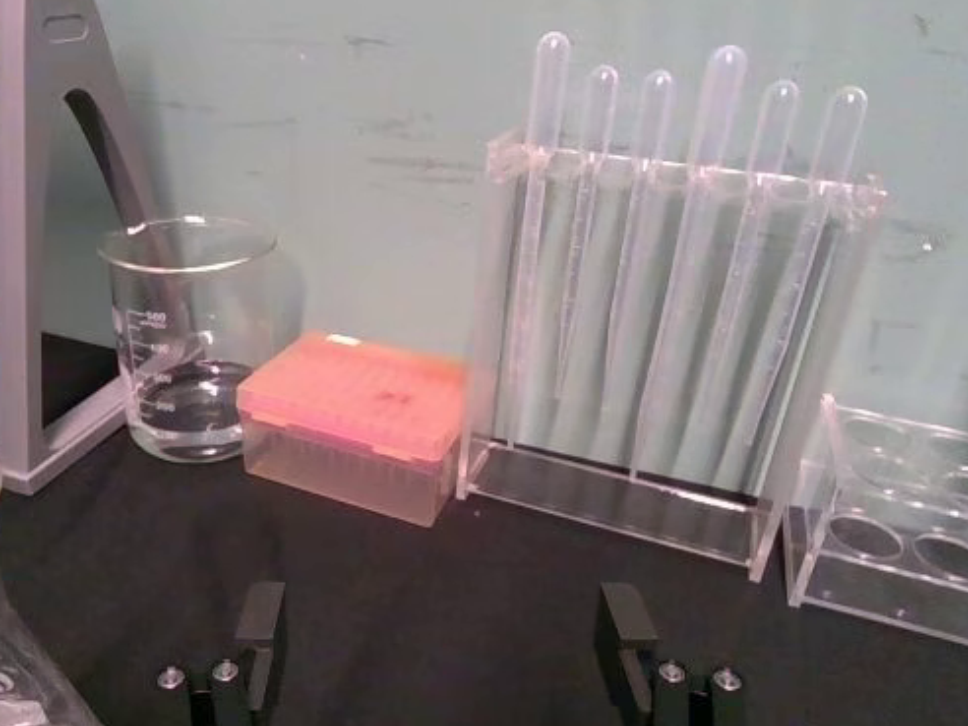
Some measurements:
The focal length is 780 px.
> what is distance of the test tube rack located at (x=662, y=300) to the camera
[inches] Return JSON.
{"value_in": 15.6}
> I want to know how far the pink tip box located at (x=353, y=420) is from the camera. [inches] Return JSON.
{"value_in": 15.2}
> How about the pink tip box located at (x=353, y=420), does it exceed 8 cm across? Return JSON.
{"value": true}
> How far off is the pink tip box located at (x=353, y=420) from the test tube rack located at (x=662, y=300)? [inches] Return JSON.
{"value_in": 6.6}
